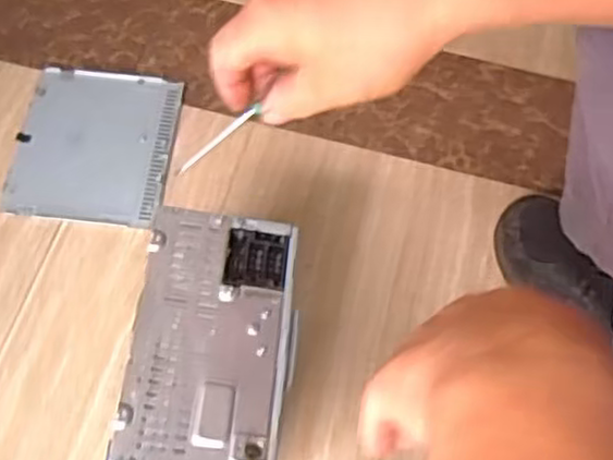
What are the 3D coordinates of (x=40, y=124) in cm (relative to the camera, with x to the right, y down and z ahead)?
(-28.3, -11.2, 83.1)

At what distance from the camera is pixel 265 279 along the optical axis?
0.54 meters

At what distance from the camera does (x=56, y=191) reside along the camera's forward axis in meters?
0.80

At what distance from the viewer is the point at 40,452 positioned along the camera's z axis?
67.7 cm

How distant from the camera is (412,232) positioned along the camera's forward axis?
77.6 cm

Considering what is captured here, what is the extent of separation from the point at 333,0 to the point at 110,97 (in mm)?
541

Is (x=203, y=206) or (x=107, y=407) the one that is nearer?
(x=107, y=407)

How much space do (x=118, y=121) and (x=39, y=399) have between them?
0.30 m

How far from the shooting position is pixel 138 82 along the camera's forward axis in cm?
85.4

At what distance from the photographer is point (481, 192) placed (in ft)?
2.62

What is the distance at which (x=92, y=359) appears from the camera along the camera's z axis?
72.1 cm

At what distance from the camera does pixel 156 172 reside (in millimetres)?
803

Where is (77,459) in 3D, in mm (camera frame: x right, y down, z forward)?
(-195, 196, 672)

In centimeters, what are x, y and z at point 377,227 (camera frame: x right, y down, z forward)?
(7.0, -0.3, 77.7)

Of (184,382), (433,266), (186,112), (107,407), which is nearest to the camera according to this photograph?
(184,382)

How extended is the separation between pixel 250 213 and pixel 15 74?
12.41 inches

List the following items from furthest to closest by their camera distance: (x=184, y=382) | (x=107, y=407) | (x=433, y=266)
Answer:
(x=433, y=266), (x=107, y=407), (x=184, y=382)

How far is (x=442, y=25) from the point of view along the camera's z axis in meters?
0.35

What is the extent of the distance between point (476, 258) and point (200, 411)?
361 millimetres

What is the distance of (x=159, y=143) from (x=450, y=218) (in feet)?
1.01

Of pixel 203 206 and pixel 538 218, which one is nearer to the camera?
pixel 538 218

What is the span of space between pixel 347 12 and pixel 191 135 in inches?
19.54

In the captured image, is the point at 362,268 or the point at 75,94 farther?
the point at 75,94
